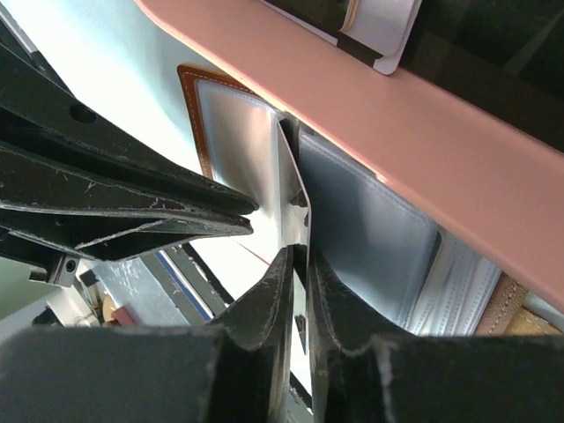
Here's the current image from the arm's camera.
**Out of the spot at x=529, y=285 and the spot at x=300, y=107, which one is the farther away?**
The spot at x=300, y=107.

**Out of the spot at x=441, y=223 and the spot at x=376, y=72, which one is the farther away?**
The spot at x=376, y=72.

**Out of the spot at x=361, y=217 and the spot at x=285, y=144, which one is the farther away?**
The spot at x=285, y=144.

